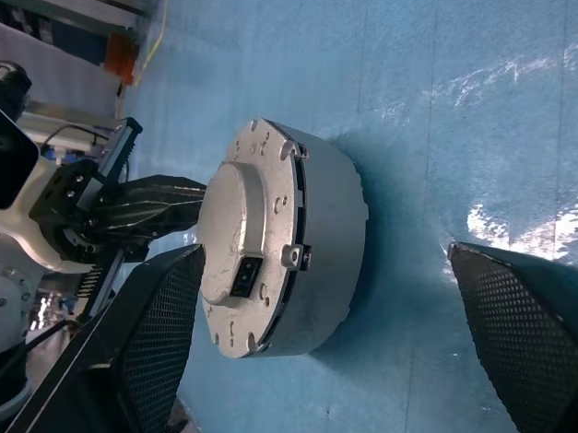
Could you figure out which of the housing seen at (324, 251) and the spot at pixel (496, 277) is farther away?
The housing seen at (324, 251)
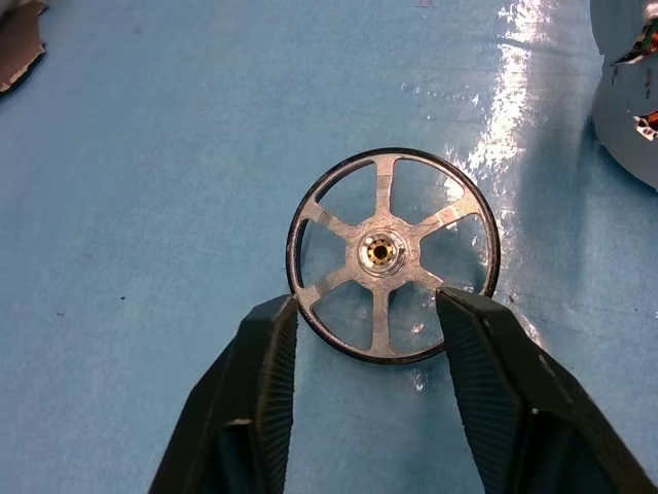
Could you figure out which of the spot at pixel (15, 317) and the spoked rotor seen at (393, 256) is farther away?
The spot at pixel (15, 317)
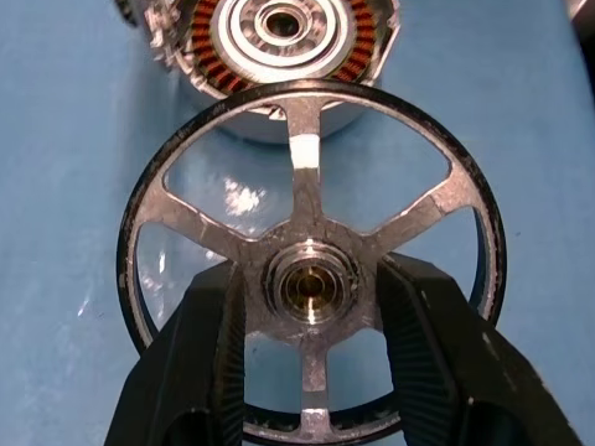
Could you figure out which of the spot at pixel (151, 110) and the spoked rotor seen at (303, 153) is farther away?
The spot at pixel (151, 110)
